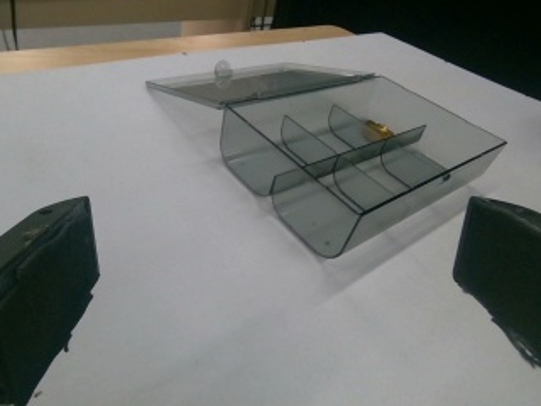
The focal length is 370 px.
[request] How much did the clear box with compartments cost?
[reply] The photo can't show what the box cost.
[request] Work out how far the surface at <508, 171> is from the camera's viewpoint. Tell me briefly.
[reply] Roughly 35.9 cm.
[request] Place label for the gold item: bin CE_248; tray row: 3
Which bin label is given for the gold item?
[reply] CE_248
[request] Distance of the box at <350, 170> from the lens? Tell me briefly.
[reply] 28.8 cm, roughly.
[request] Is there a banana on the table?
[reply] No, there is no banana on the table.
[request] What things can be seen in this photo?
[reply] A see-through grey box with dividers and an open lid, a small gold-coloured object inside it, a white table surface, and two dark gripper fingers.
